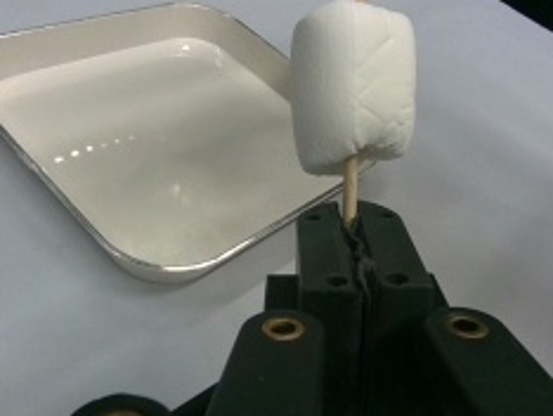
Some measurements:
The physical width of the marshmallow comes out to 2.6 centimeters.
